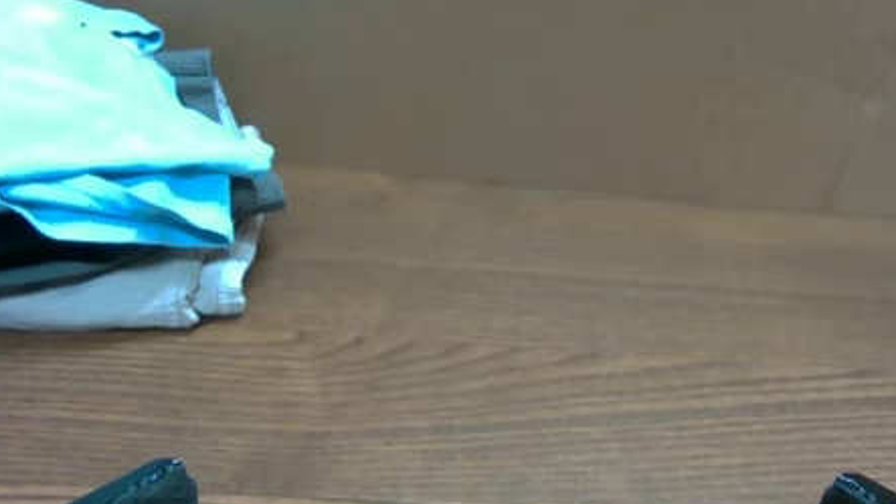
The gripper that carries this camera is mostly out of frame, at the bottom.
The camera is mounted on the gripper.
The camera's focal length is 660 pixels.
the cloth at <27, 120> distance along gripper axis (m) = 0.247
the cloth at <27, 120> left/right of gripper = left
